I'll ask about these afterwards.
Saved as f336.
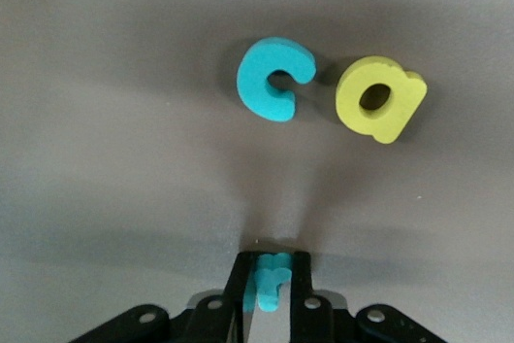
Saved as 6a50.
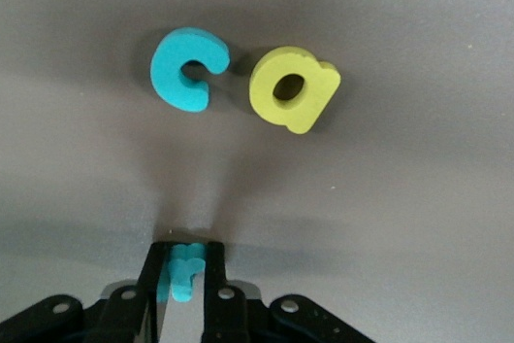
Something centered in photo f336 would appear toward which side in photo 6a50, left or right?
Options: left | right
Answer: left
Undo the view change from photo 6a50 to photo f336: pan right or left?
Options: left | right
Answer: right
